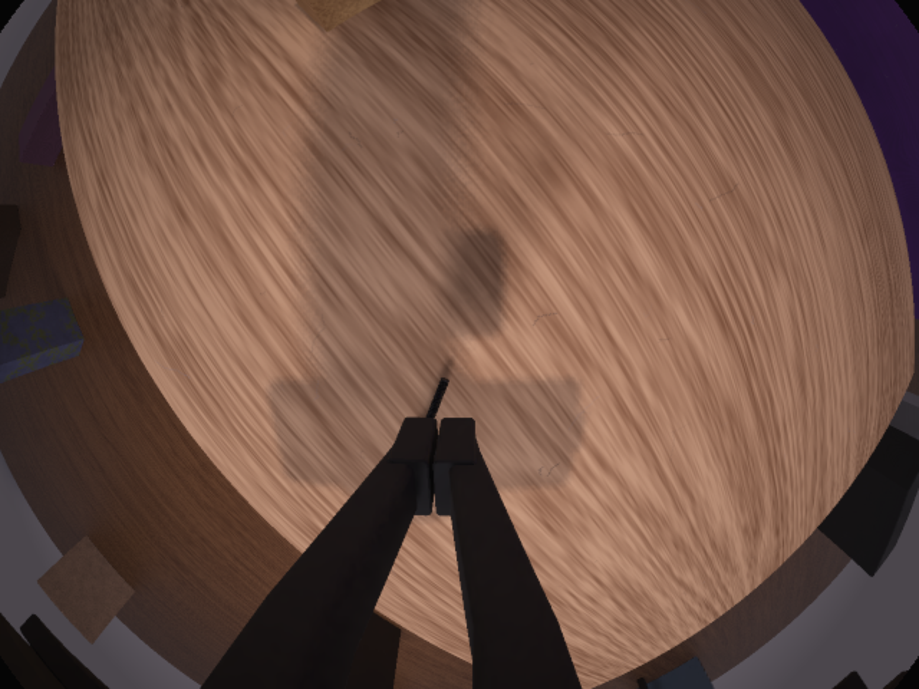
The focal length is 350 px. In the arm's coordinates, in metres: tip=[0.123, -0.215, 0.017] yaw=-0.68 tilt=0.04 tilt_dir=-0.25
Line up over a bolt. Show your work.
Bolt: pixel (437, 398)
Going straight down, the gripper lands at: (443, 406)
Error right in the picture ≈ -0.002 m
Error up in the picture ≈ 0.006 m
Picture right, in the arm's axes = (cos(yaw), sin(yaw)) = (cos(-0.68), sin(-0.68)) = (0.778, -0.629)
Picture up, in the arm's axes = (-sin(yaw), cos(yaw)) = (0.629, 0.778)
Move = error right · picture right + error up · picture up = -0.002 · (0.778, -0.629) + 0.006 · (0.629, 0.778) = (0.002, 0.006) m
Target = tip + move = (0.123, -0.215) + (0.002, 0.006) = (0.125, -0.209) m
Length of the move = √(0.002² + 0.006²) = 0.006 m
Lined up before moving (within 0.02 m)? 0.006 < 0.02, so yes
